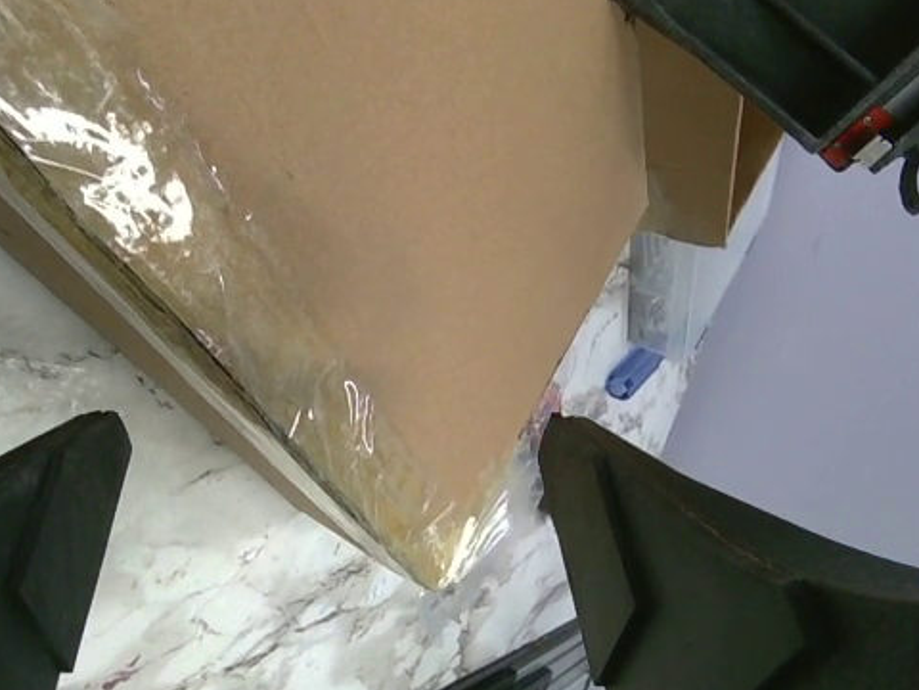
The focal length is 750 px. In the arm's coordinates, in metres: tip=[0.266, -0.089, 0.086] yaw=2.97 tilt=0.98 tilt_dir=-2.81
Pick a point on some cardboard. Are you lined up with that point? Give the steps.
Cardboard: pixel (711, 144)
Spot straight below the gripper: (277, 408)
Offset right in the image ~ 0.348 m
Offset up in the image ~ -0.006 m, ignoring height (the point only appears above the landing spot because of the viewpoint)
Image right, in the arm's axes = (cos(yaw), sin(yaw)) = (cos(2.97), sin(2.97)) = (-0.985, 0.171)
Image up, in the arm's axes = (-sin(yaw), cos(yaw)) = (-0.171, -0.985)
Move = offset right * image right + offset up * image up = 0.348 * (-0.985, 0.171) + (-0.006) * (-0.171, -0.985) = (-0.342, 0.065) m
Goal = tip + move = (0.266, -0.089) + (-0.342, 0.065) = (-0.076, -0.024) m
Length of the move = sqrt((-0.342)**2 + 0.065**2) = 0.348 m
Lined up (within 0.02 m)? 0.348 >= 0.02, so no
